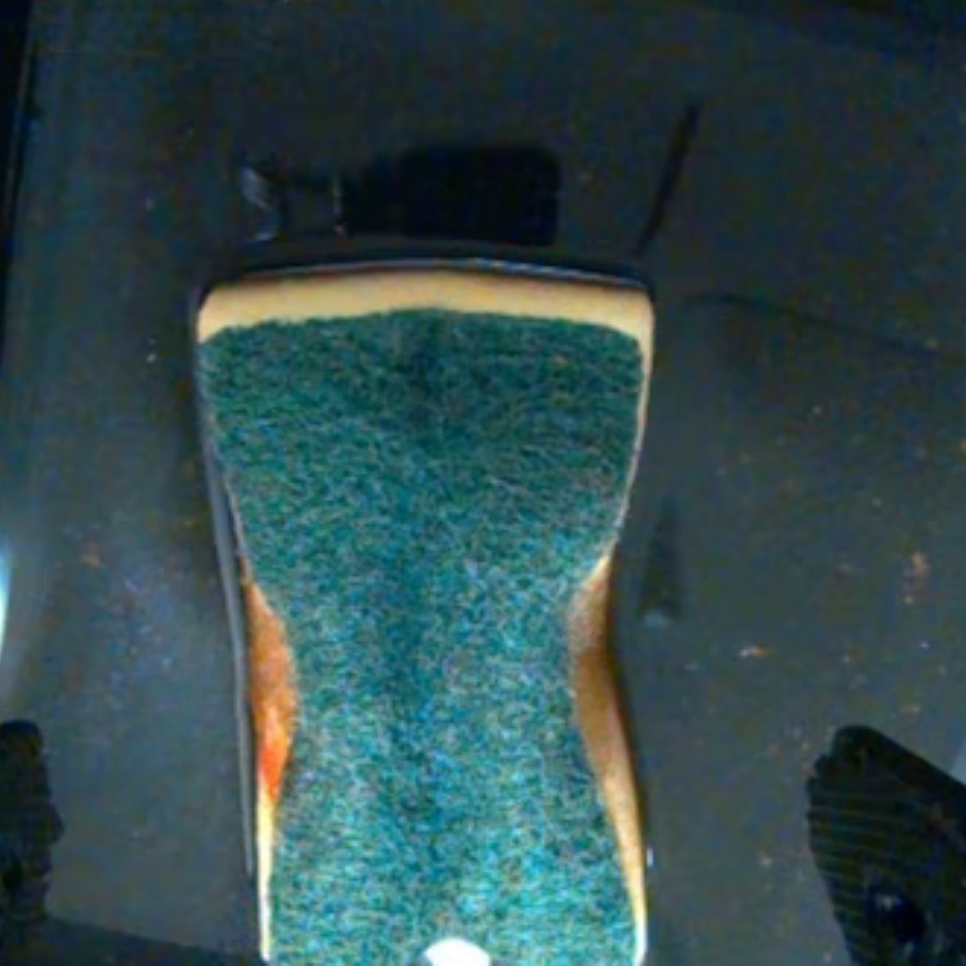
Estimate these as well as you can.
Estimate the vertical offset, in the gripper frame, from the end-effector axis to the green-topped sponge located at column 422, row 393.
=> up 29 mm
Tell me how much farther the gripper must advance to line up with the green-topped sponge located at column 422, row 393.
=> 29 mm
